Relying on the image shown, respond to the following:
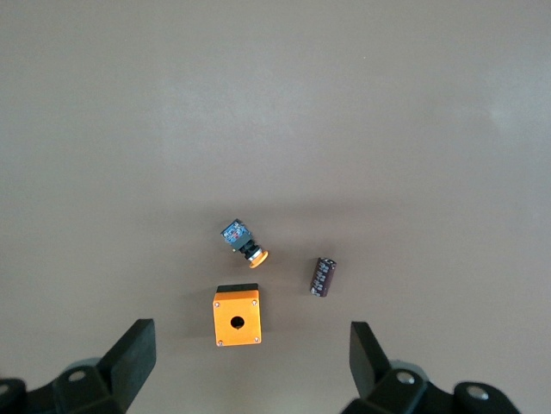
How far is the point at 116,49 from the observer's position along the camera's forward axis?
0.505 meters

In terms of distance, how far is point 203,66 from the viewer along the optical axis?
0.518m

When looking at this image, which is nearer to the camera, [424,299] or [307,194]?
[307,194]

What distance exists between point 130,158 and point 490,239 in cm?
63.8

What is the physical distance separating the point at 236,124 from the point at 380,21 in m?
0.281

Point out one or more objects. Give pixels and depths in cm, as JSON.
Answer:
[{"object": "orange cube", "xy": [237, 316], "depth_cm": 53.8}]

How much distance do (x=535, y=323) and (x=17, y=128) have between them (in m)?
0.968

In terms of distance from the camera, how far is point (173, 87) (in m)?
0.520

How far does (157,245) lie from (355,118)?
0.391m

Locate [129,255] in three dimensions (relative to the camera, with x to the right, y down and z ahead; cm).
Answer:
(-24.9, 8.0, 55.8)

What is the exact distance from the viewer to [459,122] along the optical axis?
558 mm

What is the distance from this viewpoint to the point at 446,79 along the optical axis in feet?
1.789

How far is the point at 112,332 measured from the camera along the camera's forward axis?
578 mm

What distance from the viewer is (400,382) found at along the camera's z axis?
10.2cm

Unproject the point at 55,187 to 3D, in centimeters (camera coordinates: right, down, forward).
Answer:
(-35.8, -3.3, 53.2)

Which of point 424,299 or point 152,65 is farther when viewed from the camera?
point 424,299

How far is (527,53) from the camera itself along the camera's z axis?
54.7 cm

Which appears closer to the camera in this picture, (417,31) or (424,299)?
(417,31)
